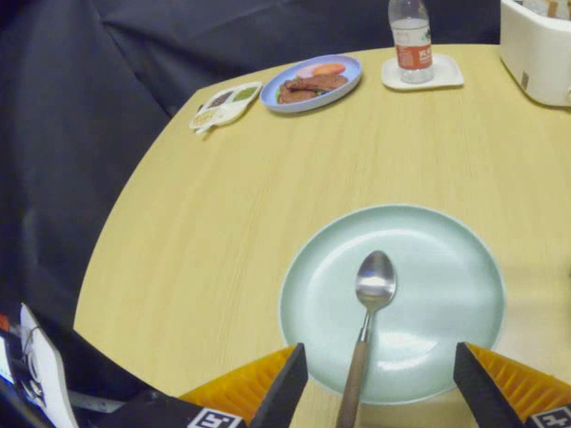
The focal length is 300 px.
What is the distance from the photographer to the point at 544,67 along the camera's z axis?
9.34 inches

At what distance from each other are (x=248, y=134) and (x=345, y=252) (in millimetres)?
341

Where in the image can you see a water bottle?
[410, 31]

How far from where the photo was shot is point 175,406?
0.077 meters

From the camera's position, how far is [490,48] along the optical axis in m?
0.437

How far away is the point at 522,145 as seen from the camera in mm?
273

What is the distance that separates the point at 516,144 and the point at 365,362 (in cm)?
33.4

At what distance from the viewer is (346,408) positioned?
0.168 meters

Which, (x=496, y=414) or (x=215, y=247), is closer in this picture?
(x=496, y=414)

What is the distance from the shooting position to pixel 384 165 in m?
0.344

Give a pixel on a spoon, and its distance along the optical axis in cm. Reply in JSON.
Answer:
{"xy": [363, 337], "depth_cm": 21.5}

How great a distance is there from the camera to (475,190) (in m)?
0.269

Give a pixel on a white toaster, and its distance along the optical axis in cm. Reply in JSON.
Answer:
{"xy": [552, 49], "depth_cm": 20.4}

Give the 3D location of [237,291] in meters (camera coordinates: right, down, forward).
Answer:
(-0.059, 0.098, 0.328)

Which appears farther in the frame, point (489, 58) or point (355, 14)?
point (355, 14)

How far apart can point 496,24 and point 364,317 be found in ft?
2.577

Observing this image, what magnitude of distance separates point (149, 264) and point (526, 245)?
19.63 inches

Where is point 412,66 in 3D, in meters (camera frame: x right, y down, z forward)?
(0.185, -0.282, 0.400)

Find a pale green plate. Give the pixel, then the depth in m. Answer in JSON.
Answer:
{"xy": [430, 253], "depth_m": 0.248}

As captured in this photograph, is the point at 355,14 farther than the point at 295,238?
Yes

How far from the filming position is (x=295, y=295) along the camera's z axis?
10.74 inches
